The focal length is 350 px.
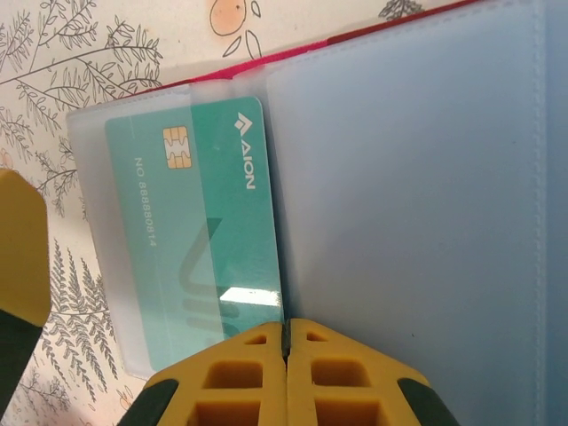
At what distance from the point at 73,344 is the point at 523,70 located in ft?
0.76

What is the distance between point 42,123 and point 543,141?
0.19 meters

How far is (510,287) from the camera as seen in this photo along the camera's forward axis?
6.8 cm

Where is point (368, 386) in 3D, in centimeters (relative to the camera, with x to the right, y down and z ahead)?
(1.5, 3.2, 6.3)

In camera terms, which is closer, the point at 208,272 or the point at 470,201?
the point at 470,201

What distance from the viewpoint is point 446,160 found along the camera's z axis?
6.9 cm

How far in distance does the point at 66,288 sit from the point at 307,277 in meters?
0.15

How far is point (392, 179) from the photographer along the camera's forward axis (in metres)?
0.07

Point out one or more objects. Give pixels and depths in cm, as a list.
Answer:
- teal credit card [200, 240]: 10.1 cm

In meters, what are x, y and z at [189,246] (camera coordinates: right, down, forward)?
(-0.028, 0.010, 0.104)

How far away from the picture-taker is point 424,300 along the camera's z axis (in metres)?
0.08

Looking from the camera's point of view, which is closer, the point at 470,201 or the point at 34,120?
the point at 470,201

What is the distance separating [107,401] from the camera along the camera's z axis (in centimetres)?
18.3

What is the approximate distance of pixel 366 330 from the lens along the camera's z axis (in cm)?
8.8

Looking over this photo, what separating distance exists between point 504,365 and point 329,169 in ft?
0.18

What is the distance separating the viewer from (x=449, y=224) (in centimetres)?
7.1

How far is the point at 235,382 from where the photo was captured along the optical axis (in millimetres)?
74

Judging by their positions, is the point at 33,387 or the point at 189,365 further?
the point at 33,387
